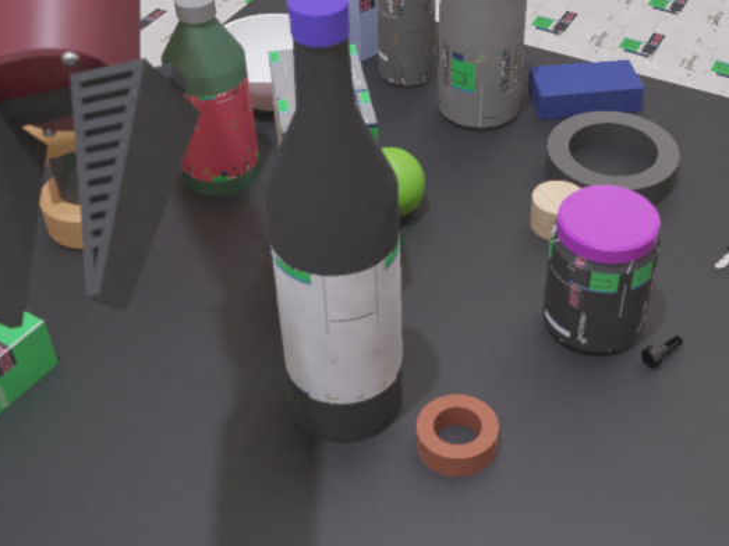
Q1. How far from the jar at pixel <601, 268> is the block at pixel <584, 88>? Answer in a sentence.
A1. distance from the block at pixel <584, 88> to the jar at pixel <601, 268> is roughly 307 mm

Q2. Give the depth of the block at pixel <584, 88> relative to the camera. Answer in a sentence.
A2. From the lens, the block at pixel <584, 88> is about 972 mm away.

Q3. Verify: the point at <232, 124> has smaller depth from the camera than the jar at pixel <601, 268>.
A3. nope

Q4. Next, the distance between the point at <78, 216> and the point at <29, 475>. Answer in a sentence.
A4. The estimated distance from the point at <29, 475> to the point at <78, 216> is 219 mm.

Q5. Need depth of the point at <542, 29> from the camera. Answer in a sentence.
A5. The depth of the point at <542, 29> is 2348 mm.

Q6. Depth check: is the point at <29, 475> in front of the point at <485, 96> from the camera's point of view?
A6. yep

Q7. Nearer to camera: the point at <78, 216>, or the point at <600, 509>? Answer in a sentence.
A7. Weighing the point at <78, 216> against the point at <600, 509> for camera distance, the nearer is the point at <600, 509>.

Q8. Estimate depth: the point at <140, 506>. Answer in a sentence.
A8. In this image, the depth of the point at <140, 506> is roughly 693 mm.

